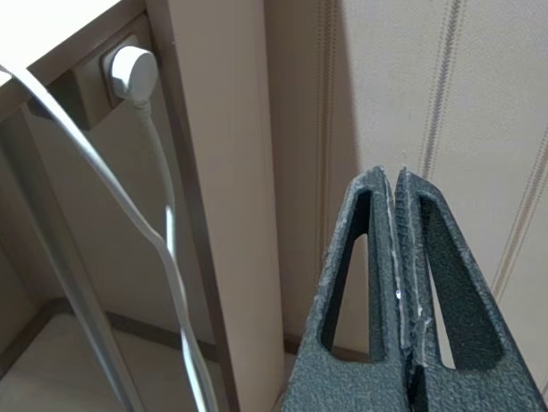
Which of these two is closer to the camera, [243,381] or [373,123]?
[373,123]

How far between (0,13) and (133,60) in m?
0.074

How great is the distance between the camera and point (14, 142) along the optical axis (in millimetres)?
331

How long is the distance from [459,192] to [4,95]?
455 mm

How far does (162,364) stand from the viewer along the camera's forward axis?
101.9cm

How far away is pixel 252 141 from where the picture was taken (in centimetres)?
58.9

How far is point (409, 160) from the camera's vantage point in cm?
60.6

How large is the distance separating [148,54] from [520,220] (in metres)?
0.430

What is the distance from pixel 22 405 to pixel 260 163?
661 mm

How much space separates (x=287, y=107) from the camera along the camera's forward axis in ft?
2.069

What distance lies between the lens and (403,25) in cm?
51.3

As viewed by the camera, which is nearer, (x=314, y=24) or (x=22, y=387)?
(x=314, y=24)

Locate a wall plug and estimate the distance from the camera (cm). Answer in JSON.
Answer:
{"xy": [131, 74], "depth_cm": 36.7}

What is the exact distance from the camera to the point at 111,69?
0.370 meters

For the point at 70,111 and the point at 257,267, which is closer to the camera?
the point at 70,111

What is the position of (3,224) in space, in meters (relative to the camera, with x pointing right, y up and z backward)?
(-0.428, -0.030, -0.972)

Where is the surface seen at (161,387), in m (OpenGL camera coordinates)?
(-0.185, -0.303, -0.989)

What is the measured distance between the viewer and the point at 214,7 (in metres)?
0.443
